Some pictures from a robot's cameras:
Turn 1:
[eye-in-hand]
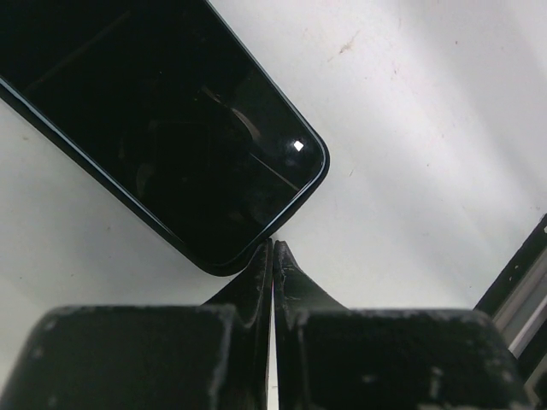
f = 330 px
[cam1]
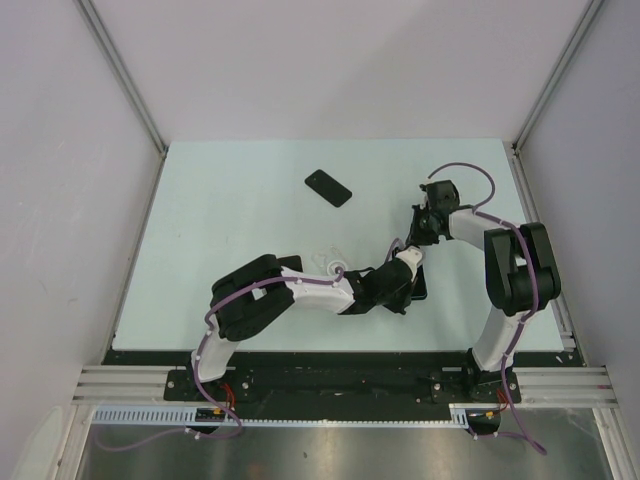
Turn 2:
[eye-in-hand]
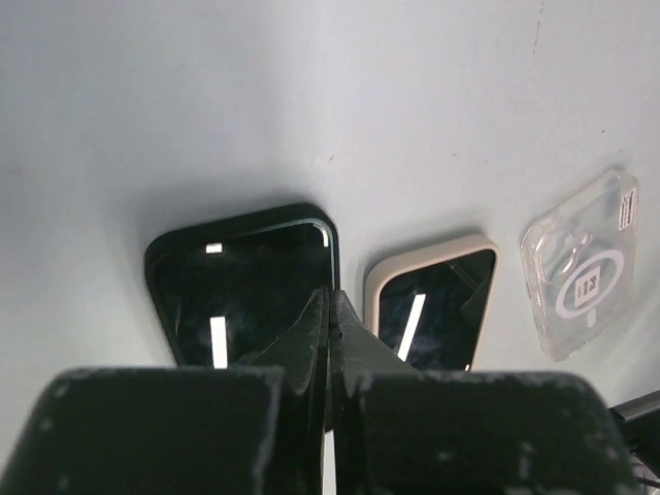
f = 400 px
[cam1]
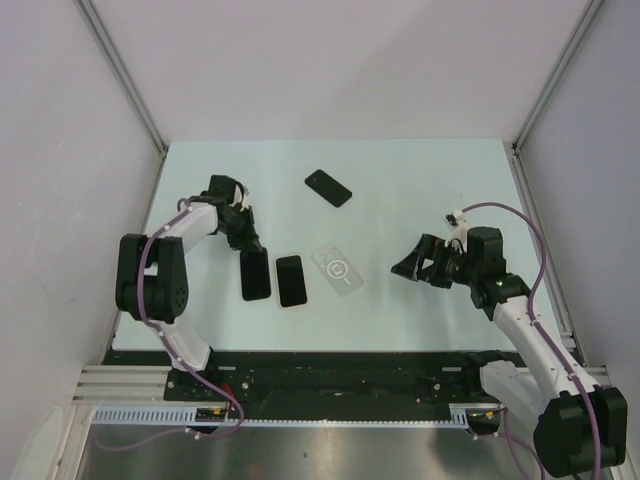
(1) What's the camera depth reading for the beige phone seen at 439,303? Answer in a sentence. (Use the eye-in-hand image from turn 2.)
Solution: Its depth is about 213 millimetres.
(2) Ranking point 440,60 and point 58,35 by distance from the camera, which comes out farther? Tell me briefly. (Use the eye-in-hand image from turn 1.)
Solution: Point 440,60, I'd say.
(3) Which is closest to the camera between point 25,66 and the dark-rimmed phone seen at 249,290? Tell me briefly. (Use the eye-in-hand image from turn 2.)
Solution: Closer: point 25,66
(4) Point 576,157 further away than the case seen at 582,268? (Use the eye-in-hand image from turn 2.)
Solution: no
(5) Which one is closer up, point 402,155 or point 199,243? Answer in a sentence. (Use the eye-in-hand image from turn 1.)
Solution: Point 199,243 sits closer.
